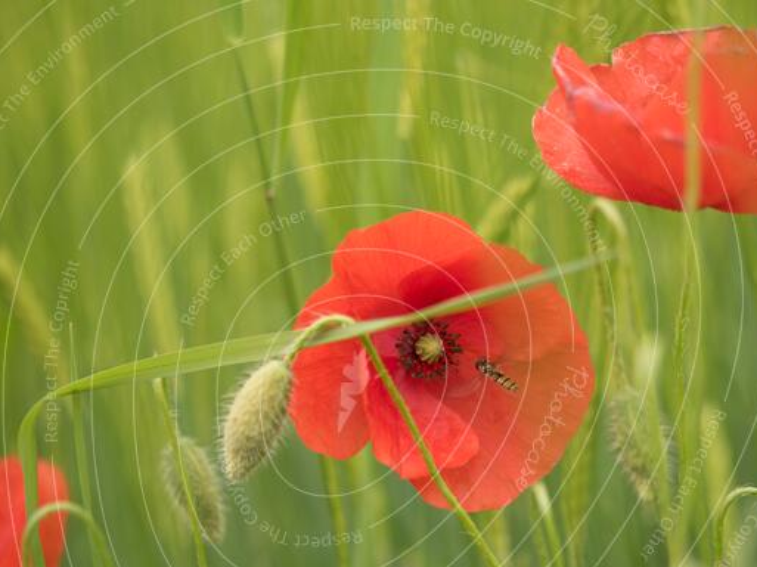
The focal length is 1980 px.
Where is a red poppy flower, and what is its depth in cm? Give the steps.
Position in the image: (443, 362)
Edges: (328, 282), (564, 448)
Size in the image = √((564 - 328)² + (448 - 282)²) = 289 px
True size ≈ 5.0 cm
Distance from the camera = focal length · true size / size in the image = 1980 · 5.0 / 289 = 34.3 cm
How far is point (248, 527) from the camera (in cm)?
37.4
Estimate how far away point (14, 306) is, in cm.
37.7
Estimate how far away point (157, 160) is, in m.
0.381
